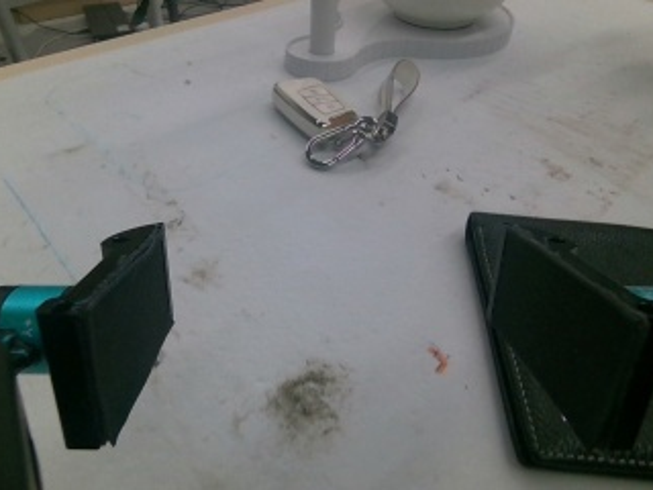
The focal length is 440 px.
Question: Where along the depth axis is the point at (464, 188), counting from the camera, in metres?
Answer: 0.258

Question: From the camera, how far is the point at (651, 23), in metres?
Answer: 0.483

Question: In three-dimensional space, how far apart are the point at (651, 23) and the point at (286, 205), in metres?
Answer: 0.480

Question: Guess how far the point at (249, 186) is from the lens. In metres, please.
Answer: 0.245

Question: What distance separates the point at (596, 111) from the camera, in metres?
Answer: 0.335

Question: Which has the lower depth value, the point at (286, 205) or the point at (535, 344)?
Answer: point at (535, 344)

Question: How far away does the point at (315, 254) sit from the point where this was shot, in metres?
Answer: 0.212

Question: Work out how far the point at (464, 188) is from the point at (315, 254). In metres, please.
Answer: 0.102

